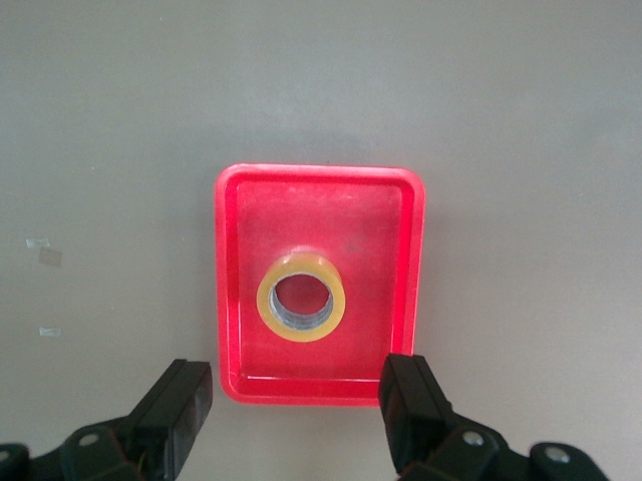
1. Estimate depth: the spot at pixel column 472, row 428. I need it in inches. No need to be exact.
Approximately 5 in
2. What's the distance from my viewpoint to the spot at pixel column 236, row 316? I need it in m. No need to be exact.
Approximately 0.54 m
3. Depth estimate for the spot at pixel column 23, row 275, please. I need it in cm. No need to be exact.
Approximately 54 cm
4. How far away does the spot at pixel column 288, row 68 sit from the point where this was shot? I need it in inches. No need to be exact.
Approximately 19 in
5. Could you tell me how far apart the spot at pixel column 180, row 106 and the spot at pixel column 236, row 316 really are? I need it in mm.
Approximately 288 mm
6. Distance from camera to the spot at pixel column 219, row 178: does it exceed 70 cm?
No
